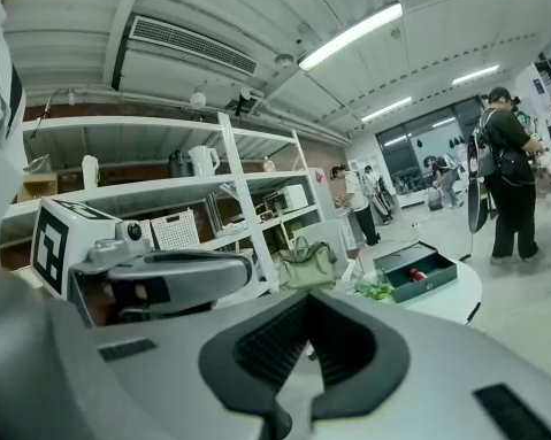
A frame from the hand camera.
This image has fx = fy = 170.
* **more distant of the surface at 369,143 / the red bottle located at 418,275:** The surface at 369,143.
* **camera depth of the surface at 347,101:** 2.90m.
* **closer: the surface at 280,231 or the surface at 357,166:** The surface at 280,231.
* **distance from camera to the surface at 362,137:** 4.10m.
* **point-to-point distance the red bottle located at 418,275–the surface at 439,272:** 0.08m.
